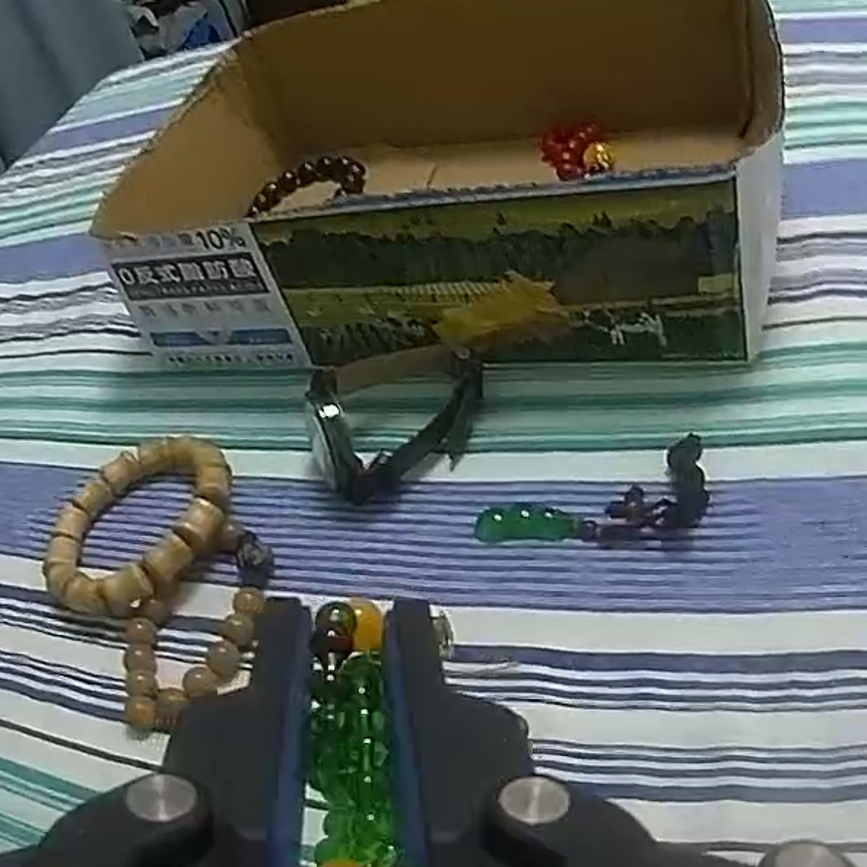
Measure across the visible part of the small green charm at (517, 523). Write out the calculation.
Physical size ≈ 3.5 cm
Endpoints: (475, 523), (578, 523)
Size in the image = 578 − 475 = 103 px
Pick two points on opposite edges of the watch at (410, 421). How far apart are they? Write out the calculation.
Physical size ≈ 6.3 cm
Endpoints: (310, 443), (477, 407)
Size in the image = √((477 − 310)² + (443 − 407)²) = 171 px
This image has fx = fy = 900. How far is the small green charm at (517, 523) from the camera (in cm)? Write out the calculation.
Depth = focal length × physical size ÷ size in the image = 900 × 3.5 ÷ 103 = 30.6 cm
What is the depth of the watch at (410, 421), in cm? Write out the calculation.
Depth = focal length × physical size ÷ size in the image = 900 × 6.3 ÷ 171 = 33.2 cm
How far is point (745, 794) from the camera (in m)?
0.199
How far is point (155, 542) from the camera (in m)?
0.339
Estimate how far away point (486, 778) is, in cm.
8.1
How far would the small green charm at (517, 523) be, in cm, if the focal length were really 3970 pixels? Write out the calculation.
Depth = focal length × physical size ÷ size in the image = 3970 × 3.5 ÷ 103 = 134.9 cm
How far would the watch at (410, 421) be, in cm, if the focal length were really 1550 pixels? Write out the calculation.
Depth = focal length × physical size ÷ size in the image = 1550 × 6.3 ÷ 171 = 57.1 cm
